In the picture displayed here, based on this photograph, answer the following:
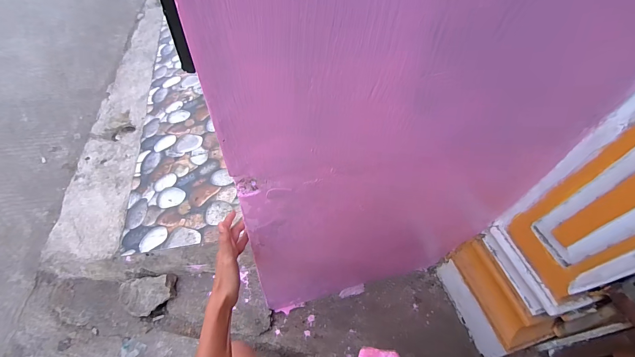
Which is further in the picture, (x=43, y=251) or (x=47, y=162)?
(x=47, y=162)

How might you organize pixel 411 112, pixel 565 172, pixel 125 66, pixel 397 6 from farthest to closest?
pixel 125 66
pixel 565 172
pixel 411 112
pixel 397 6

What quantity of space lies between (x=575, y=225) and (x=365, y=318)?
1.847ft

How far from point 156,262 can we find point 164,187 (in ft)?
0.831

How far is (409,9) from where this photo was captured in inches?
10.18

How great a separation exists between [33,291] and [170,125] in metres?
0.673

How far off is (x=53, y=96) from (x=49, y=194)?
22.59 inches

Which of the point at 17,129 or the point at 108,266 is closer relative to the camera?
the point at 108,266

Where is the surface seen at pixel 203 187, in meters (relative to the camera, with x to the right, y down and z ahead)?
(-0.367, 0.029, 0.950)

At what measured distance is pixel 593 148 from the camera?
1.697 feet

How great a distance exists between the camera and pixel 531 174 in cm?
63.8

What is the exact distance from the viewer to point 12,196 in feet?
3.311

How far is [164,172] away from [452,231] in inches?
37.86

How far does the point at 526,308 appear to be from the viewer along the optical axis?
705 millimetres

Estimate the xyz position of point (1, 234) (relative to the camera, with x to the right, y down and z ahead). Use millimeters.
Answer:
(-995, 176, 928)

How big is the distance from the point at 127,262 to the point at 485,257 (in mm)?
1011

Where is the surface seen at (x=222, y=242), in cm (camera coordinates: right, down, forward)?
(-13.7, 9.3, 42.7)

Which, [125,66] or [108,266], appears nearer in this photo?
[108,266]

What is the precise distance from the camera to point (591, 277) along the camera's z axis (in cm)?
56.3

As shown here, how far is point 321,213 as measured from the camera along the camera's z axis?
0.488 metres

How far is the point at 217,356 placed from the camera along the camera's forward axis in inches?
15.67

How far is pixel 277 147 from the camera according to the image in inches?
14.03

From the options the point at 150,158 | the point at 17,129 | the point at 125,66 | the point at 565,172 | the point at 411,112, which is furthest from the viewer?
the point at 125,66
